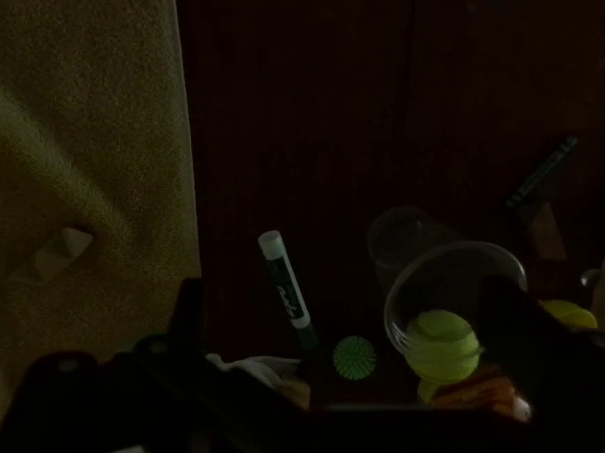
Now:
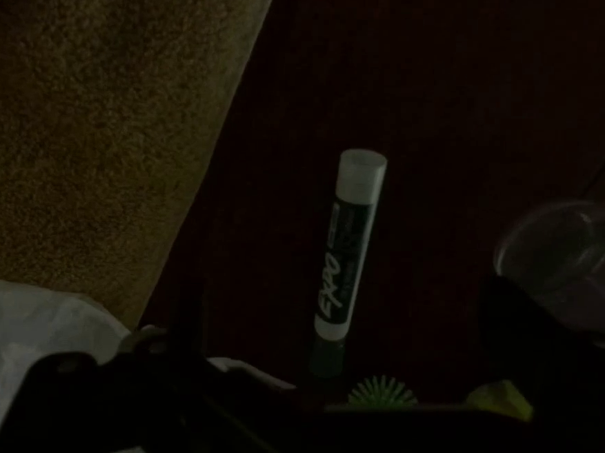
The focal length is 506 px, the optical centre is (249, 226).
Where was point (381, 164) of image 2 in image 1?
[278, 235]
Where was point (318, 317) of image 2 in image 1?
[289, 317]
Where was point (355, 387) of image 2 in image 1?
[338, 348]
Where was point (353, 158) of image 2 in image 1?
[264, 238]
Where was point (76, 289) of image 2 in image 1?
hidden
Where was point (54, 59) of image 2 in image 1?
[117, 255]
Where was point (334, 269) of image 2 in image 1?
[282, 291]
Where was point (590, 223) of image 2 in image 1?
[408, 216]
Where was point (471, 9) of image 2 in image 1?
[282, 158]
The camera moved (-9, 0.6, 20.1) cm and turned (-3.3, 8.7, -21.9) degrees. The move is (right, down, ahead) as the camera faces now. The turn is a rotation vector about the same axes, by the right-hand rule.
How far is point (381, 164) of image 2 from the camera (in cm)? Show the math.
Same point in image 1: (278, 235)
Lens distortion: small
With the camera's turn undone = (278, 235) rotated by (3.3, -8.7, 21.9) degrees = (203, 202)
Parallax in x = 203 − 381 = -178 px
Pixels from centre = 203 − 249 = -46 px
Depth = (focal length × move right − pixels from centre × move ahead) ÷ parallax = (506 × (-9) − (-46) × 20.1) ÷ (-178) = (-4554 − (-924.6)) ÷ (-178) = -3629.4 ÷ (-178) = 20.4 cm
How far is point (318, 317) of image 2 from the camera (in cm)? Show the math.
Same point in image 1: (289, 317)
Lens distortion: small
With the camera's turn undone = (289, 317) rotated by (3.3, -8.7, 21.9) degrees = (183, 282)
Parallax in x = 183 − 318 = -135 px
Pixels from centre = 183 − 249 = -66 px
Depth = (focal length × move right − pixels from centre × move ahead) ÷ parallax = (506 × (-9) − (-66) × 20.1) ÷ (-135) = (-4554 − (-1326.6)) ÷ (-135) = -3227.4 ÷ (-135) = 23.9 cm
